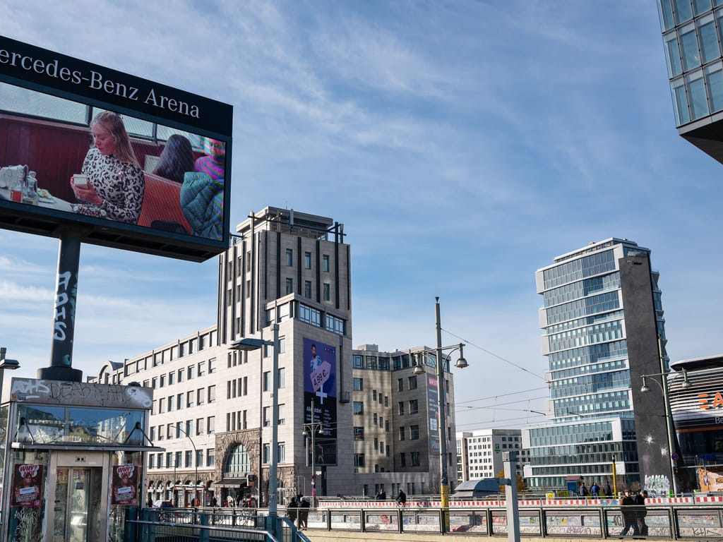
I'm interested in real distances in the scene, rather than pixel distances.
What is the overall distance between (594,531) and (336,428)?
2110 inches

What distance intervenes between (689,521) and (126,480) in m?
17.4

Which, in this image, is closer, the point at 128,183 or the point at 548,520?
the point at 548,520

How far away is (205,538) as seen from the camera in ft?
65.8

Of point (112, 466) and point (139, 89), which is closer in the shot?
point (112, 466)

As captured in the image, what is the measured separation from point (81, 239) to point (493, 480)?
26967 millimetres

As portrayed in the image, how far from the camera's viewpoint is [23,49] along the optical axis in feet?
91.1

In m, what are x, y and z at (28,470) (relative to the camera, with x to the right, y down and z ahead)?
(-10.41, 6.24, 22.54)

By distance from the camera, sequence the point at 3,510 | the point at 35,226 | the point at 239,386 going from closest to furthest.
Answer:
1. the point at 3,510
2. the point at 35,226
3. the point at 239,386

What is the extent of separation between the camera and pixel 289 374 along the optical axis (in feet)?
225

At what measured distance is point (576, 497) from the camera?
34.6 meters

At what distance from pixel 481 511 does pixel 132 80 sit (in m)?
22.0

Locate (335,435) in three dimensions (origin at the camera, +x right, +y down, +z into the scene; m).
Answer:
(-2.60, 16.47, 72.72)

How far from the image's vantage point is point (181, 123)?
31651 mm

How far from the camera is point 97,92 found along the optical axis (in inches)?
1155

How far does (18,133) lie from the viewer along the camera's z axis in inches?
1055

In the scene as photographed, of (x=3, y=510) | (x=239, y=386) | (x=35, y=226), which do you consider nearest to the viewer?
(x=3, y=510)

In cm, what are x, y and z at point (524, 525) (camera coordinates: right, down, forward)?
(517, 810, 2313)

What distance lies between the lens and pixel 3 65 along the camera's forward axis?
27.0 metres

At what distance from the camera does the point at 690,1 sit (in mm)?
44261

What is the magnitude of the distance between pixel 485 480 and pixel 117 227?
25584 mm

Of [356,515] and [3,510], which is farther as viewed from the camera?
[356,515]

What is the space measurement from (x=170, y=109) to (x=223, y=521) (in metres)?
18.5
